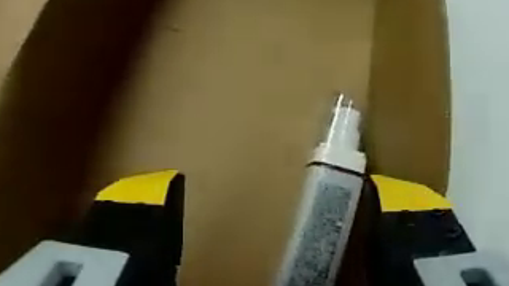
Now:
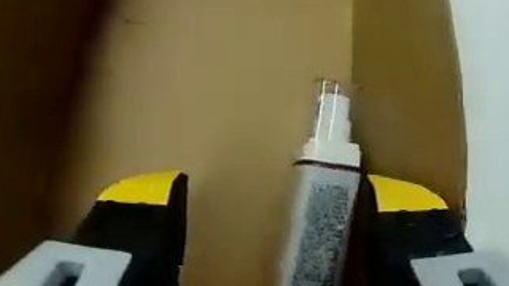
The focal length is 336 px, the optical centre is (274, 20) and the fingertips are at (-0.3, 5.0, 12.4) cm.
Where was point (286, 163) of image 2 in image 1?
[299, 164]
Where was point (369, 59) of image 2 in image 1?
[383, 79]
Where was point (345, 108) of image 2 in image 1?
[356, 120]
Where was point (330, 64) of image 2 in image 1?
[348, 80]
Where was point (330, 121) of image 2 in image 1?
[341, 130]
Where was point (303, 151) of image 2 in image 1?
[314, 154]
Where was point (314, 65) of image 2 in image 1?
[334, 80]
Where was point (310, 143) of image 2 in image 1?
[322, 147]
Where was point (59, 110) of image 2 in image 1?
[100, 103]
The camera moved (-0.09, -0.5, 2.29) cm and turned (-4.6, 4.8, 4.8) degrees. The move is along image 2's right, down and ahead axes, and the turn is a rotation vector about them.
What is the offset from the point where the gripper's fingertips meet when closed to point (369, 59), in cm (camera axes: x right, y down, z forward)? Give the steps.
Match in image 1: (383, 79)
Lens distortion: too large to triangulate
Depth by eye ≈ 16.6 cm
Right of the camera ≈ 4.9 cm
Down from the camera ≈ 2.0 cm
Offset = (right, down, depth) − fingertips = (4.9, 2.0, 16.6) − (-0.3, 5.0, 12.4) = (5.2, -3.0, 4.2) cm
Between the fingers? no
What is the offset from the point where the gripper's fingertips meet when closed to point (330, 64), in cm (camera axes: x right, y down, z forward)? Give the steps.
Match in image 1: (348, 80)
Lens distortion: too large to triangulate
Depth by eye ≈ 18.5 cm
Right of the camera = (x − centre x) × depth ÷ focal length = (330 − 274) × 18.5 ÷ 336 = 3.1 cm
Down from the camera = (y − centre y) × depth ÷ focal length = (64 − 20) × 18.5 ÷ 336 = 2.4 cm
Offset = (right, down, depth) − fingertips = (3.1, 2.4, 18.5) − (-0.3, 5.0, 12.4) = (3.4, -2.6, 6.1) cm
Between the fingers? no
